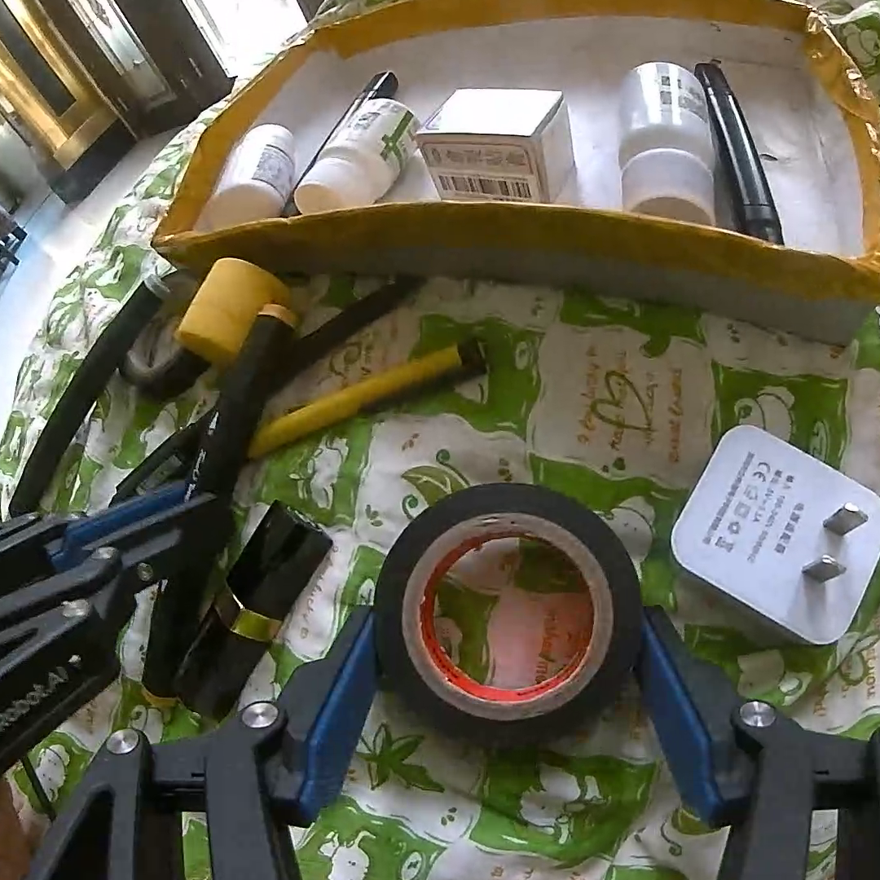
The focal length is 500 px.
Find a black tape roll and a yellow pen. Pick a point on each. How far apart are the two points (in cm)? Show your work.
Black tape roll: pixel (472, 517), depth ≈ 11.2 cm
Yellow pen: pixel (454, 363), depth ≈ 14.4 cm
Offset across the image ≈ 4.4 cm
Depth offset = 14.4 − 11.2 = 3.2 cm
Total distance = √(offset across the image² + depth offset²) = √(4.4² + 3.2²) = 5.4 cm
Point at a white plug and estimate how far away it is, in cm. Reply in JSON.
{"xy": [776, 528], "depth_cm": 10.3}
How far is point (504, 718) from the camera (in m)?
0.100
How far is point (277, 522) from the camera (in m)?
0.134
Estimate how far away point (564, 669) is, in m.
0.110
